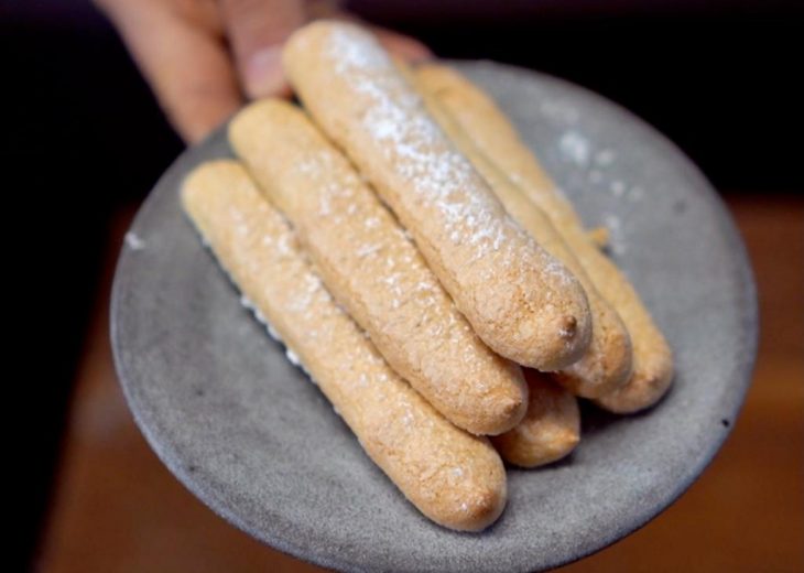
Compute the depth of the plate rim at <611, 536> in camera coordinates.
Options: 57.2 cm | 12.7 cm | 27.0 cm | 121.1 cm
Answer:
27.0 cm
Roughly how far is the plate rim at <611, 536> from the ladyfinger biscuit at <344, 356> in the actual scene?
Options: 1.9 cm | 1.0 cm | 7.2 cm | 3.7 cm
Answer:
7.2 cm
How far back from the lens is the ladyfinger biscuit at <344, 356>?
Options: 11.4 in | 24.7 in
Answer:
11.4 in
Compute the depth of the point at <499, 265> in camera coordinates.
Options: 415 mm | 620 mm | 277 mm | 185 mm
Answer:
277 mm
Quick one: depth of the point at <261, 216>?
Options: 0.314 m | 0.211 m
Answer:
0.314 m
